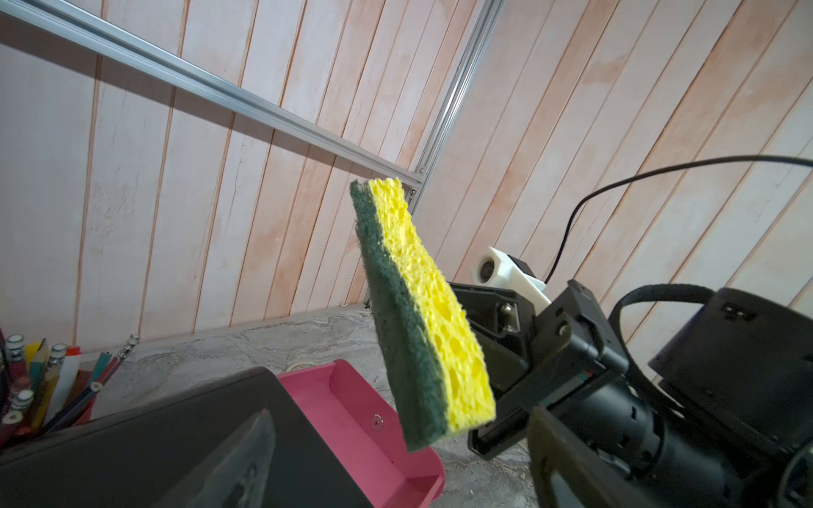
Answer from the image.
<question>teleop check: sideways distance from claw to the wavy bright-yellow sponge at (450, 406)?</question>
<answer>1.3 centimeters right</answer>
<question>Homework: given the wrist camera view, must the robot's hand move up or down to point directly at the wavy bright-yellow sponge at (450, 406)?</question>
<answer>up</answer>
